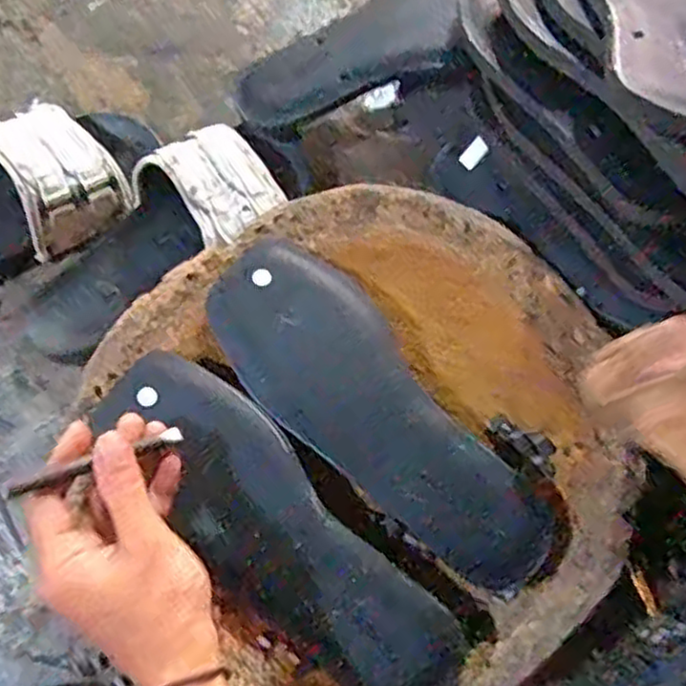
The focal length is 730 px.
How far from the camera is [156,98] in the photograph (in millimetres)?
635

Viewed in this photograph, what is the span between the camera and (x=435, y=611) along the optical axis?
44.1 cm

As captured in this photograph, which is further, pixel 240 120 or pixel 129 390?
pixel 240 120

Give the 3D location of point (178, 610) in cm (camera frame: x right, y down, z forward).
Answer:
(-8.1, 13.1, 35.8)

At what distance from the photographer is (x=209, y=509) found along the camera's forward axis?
44.1cm

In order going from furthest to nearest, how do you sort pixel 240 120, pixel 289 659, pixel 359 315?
pixel 240 120 → pixel 359 315 → pixel 289 659

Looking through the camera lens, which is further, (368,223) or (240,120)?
(240,120)

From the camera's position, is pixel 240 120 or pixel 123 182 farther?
pixel 240 120

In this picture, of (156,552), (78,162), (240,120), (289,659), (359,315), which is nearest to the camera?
(156,552)

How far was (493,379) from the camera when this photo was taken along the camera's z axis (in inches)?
19.07

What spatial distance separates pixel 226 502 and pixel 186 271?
157 mm

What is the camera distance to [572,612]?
0.435 metres

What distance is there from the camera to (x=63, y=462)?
0.389 meters

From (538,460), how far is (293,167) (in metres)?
0.323

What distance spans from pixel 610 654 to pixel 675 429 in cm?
25.9

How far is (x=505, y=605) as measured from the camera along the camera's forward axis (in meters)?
0.441

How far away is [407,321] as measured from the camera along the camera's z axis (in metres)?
0.496

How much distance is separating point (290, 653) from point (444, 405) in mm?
178

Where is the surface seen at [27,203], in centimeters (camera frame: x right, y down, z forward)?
(-23.2, -10.2, 53.7)

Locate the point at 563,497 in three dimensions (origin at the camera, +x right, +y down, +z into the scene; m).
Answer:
(0.139, 0.097, 0.462)

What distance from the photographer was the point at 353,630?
0.436 metres

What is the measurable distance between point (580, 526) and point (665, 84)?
26.1 centimetres

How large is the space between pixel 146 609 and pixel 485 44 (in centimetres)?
42.8
